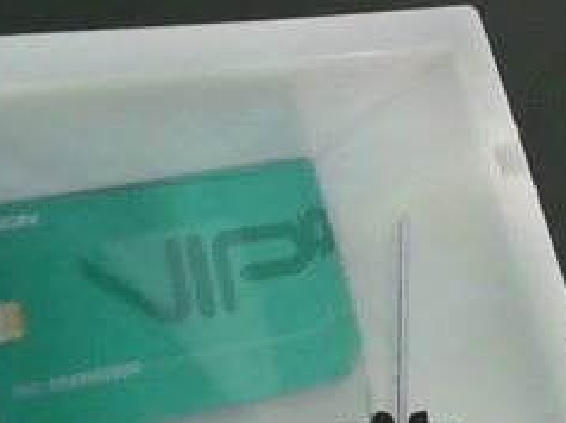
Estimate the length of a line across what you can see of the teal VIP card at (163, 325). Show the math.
Physical size: about 5.5 cm
Edges: (133, 185), (183, 415)
Size in pixels = sqrt((183 - 133)^2 + (415 - 185)^2) = 235 px
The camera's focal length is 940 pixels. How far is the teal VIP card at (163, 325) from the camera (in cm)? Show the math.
Distance = focal length * physical size / size in pixels = 940 * 5.5 / 235 = 22.0 cm
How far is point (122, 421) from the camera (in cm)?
20.8
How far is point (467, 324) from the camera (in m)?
0.20
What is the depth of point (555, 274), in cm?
19.1
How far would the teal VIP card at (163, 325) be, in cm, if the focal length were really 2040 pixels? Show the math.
Distance = focal length * physical size / size in pixels = 2040 * 5.5 / 235 = 47.7 cm
